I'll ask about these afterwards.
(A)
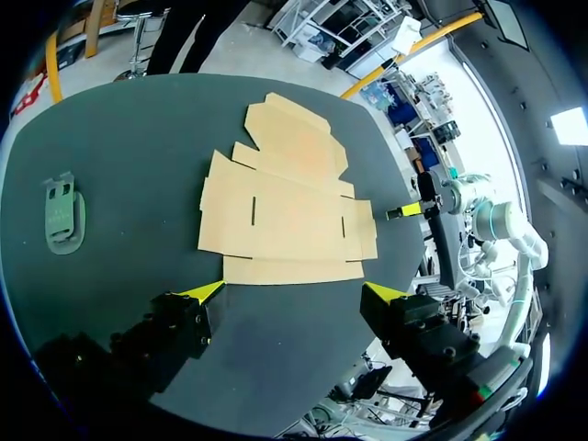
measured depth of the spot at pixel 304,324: 274 millimeters
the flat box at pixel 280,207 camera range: 308 millimeters
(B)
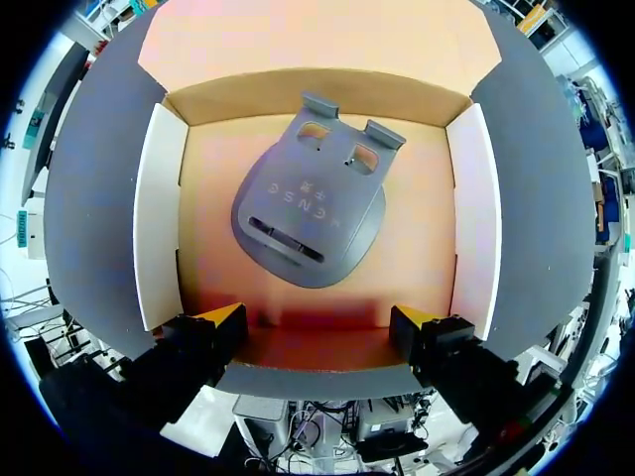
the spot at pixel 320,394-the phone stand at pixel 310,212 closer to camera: The phone stand at pixel 310,212
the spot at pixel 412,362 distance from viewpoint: 67 millimeters
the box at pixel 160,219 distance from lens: 102 millimeters
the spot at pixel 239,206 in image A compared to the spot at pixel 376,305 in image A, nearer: The spot at pixel 376,305 in image A
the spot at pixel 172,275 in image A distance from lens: 190 millimeters
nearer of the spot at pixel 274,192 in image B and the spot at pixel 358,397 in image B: The spot at pixel 274,192 in image B
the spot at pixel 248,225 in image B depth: 95 millimeters
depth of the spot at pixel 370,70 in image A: 3004 millimeters
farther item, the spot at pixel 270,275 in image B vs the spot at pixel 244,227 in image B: The spot at pixel 270,275 in image B
